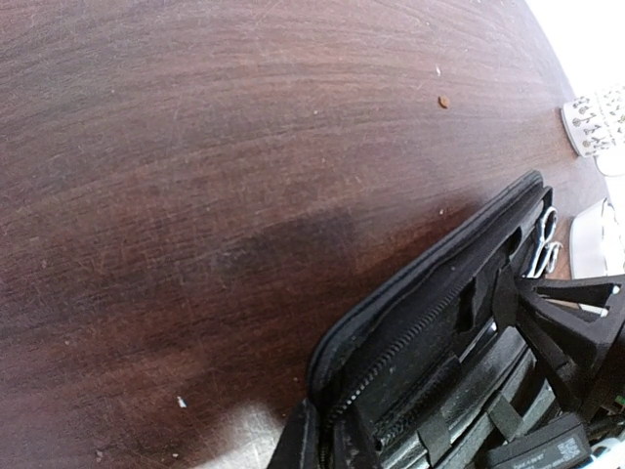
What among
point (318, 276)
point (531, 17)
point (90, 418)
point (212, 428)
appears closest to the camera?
point (90, 418)

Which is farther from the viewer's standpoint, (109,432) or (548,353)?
(548,353)

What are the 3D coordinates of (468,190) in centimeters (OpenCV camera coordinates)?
(9.6, -3.5, 19.7)

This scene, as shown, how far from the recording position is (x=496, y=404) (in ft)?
0.553

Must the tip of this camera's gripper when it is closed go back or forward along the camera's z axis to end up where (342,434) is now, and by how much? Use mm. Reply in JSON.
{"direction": "back", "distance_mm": 21}

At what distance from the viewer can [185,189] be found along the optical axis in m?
0.114

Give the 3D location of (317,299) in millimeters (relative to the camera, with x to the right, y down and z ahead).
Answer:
(-1, 23, 133)

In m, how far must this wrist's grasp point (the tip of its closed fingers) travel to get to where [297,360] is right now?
0.034

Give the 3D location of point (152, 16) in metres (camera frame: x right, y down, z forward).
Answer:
(-0.078, -0.106, 0.114)

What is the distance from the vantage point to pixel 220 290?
115mm

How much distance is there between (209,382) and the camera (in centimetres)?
10.7

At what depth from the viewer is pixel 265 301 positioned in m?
0.122

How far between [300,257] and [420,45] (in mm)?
187

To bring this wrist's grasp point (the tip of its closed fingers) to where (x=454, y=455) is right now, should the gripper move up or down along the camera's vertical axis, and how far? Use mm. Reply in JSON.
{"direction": "down", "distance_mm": 65}

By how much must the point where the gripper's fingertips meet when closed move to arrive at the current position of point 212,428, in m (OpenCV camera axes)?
(-0.041, 0.015, 0.011)

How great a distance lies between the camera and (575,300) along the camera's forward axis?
0.483ft

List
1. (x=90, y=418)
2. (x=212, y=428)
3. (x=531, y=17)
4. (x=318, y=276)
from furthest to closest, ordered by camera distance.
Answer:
1. (x=531, y=17)
2. (x=318, y=276)
3. (x=212, y=428)
4. (x=90, y=418)

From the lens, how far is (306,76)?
14.9cm

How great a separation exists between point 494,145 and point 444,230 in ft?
0.358

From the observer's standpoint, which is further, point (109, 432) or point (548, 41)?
point (548, 41)

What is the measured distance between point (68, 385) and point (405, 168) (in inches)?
7.17

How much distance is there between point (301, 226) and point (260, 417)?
0.079m

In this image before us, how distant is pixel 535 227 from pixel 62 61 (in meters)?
0.266

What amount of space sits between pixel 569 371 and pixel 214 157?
7.71 inches

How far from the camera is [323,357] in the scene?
0.092m

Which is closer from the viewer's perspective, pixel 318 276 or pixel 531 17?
pixel 318 276

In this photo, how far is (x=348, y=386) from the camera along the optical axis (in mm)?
86
